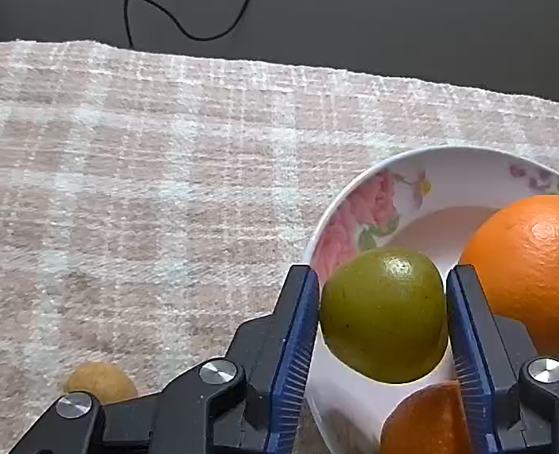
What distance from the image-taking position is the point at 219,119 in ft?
0.769

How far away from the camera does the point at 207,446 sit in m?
0.071

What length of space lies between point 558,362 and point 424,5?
1.806ft

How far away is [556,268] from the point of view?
0.425ft

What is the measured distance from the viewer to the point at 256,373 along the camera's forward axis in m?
0.087

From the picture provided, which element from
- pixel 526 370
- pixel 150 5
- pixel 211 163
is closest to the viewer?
pixel 526 370

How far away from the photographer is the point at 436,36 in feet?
1.856

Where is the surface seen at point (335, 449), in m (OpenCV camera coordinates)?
(0.013, 0.061, 0.123)

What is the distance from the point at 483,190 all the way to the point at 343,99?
9.6cm

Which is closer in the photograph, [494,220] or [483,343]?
[483,343]

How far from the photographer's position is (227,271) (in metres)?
0.190

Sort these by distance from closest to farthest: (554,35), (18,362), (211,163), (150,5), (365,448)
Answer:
(365,448)
(18,362)
(211,163)
(150,5)
(554,35)

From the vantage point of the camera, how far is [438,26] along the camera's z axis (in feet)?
1.816

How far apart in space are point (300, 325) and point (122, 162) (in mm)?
138

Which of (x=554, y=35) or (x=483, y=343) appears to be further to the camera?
(x=554, y=35)

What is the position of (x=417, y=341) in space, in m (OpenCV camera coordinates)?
(0.031, 0.027, 0.107)

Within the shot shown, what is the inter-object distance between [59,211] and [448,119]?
0.699ft

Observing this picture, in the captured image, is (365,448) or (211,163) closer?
(365,448)

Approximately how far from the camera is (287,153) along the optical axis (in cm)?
23.0

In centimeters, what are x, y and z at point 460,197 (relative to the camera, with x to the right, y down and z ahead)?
(7.7, -1.2, 20.0)

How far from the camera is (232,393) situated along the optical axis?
0.084 metres

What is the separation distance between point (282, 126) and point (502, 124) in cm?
14.1
